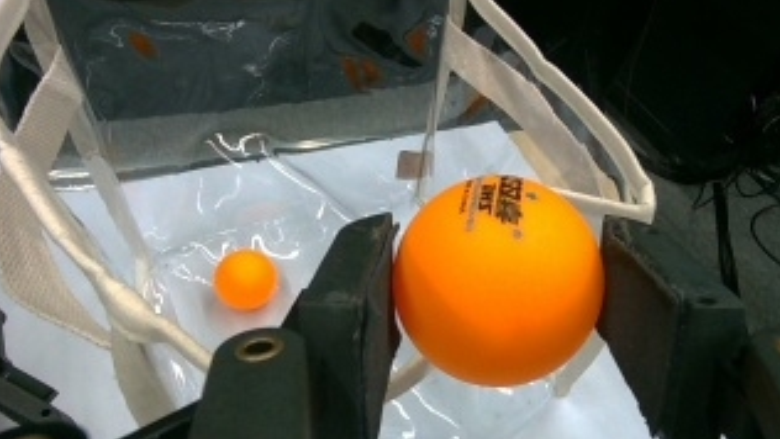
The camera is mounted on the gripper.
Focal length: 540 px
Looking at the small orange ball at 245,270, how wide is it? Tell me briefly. 4.0 centimetres
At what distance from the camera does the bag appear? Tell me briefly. Depth: 35.0 centimetres.
